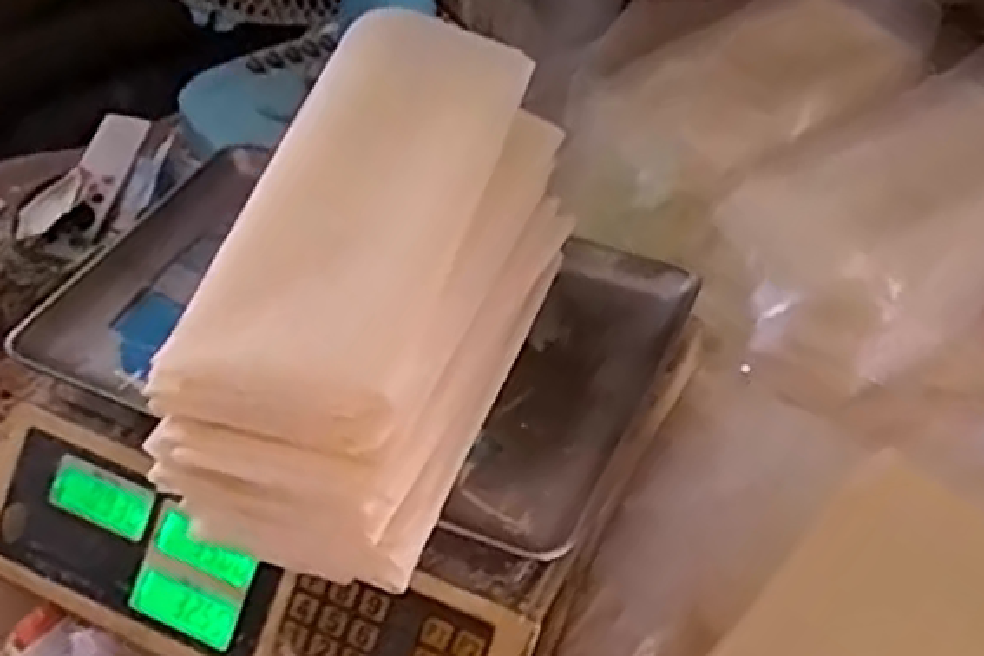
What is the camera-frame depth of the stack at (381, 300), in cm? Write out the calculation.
Edge pixels: (484, 38), (240, 551)
Physical size across the view ~ 28.5 cm
Size in pixels = sqrt((484 - 240)**2 + (551 - 38)**2) = 568 px
Focal length ~ 1040 px
Distance = focal length * physical size / size in pixels = 1040 * 28.5 / 568 = 52.2 cm
